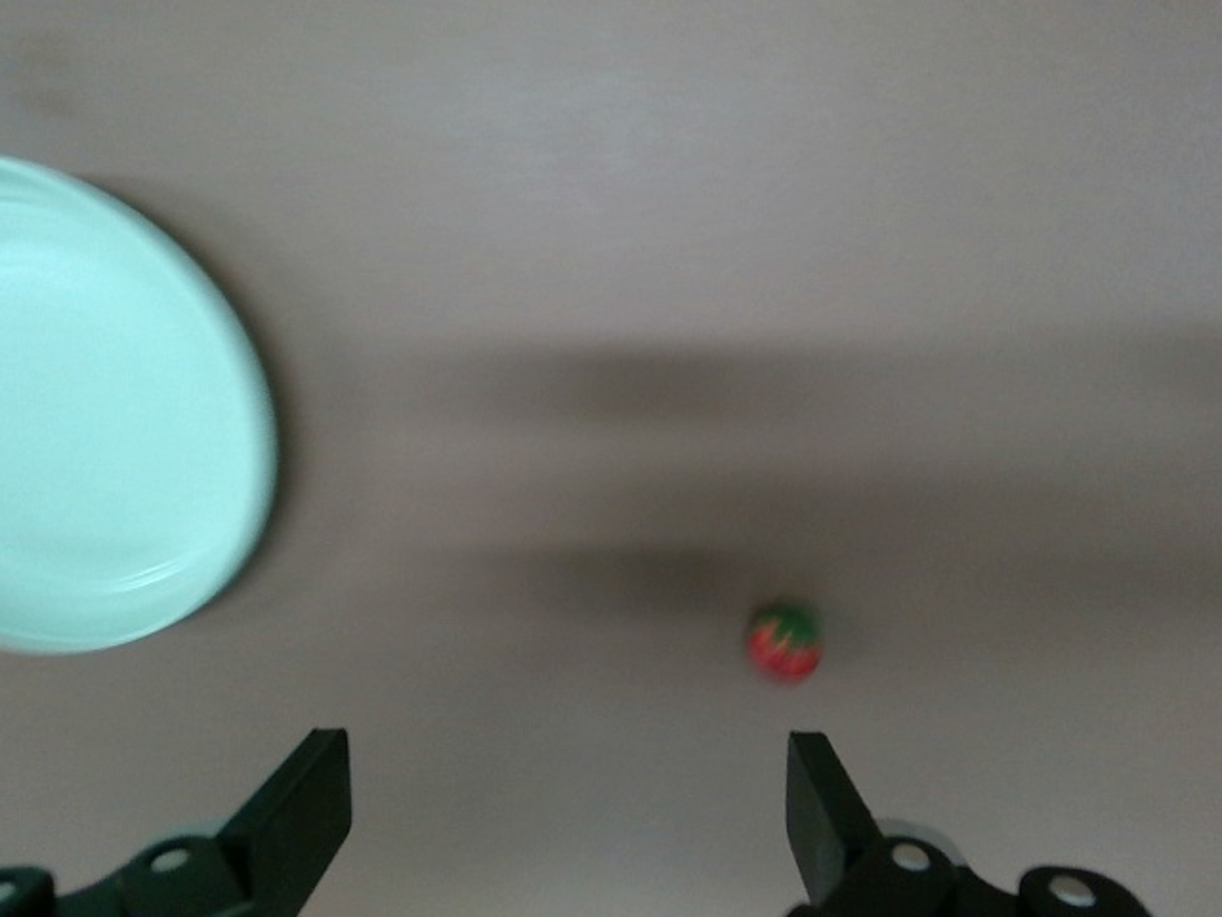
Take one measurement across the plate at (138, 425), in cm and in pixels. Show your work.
True span ≈ 17.1 cm
Edges: (138, 214), (138, 637)
Apparent span = 637 - 214 = 423 px
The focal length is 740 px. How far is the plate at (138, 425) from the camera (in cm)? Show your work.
Depth = focal length * true span / apparent span = 740 * 17.1 / 423 = 29.9 cm
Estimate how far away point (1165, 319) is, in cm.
28.8
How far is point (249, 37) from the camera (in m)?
0.267
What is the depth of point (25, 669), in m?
0.343
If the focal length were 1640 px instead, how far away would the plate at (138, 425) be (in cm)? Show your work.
Depth = focal length * true span / apparent span = 1640 * 17.1 / 423 = 66.3 cm
